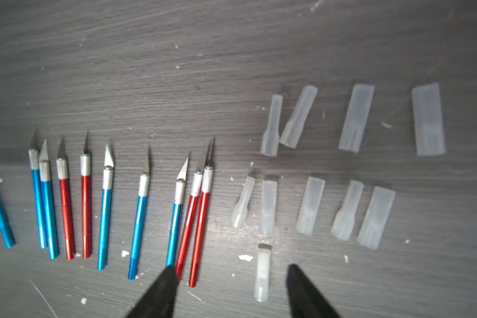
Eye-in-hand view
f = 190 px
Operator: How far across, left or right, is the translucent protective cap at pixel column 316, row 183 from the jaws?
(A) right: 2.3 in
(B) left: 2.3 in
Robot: A
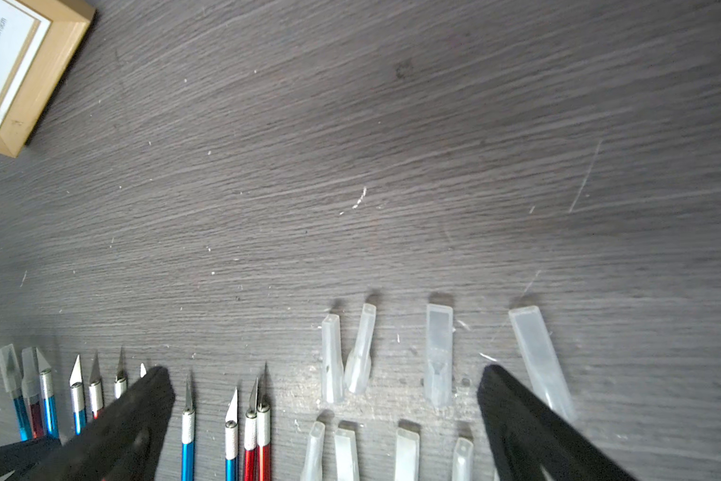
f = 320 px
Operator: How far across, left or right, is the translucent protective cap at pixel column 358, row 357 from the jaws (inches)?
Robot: right: 0.5 in
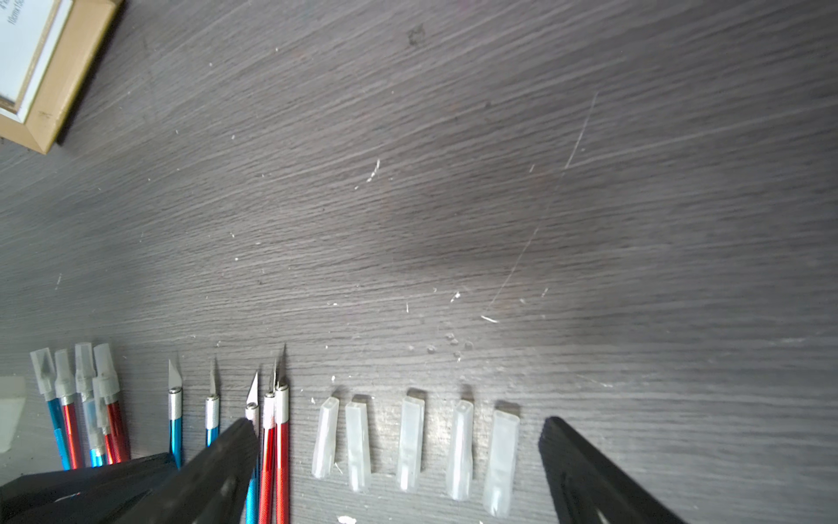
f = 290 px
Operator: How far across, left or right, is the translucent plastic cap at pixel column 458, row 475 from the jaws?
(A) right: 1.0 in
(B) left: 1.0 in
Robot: A
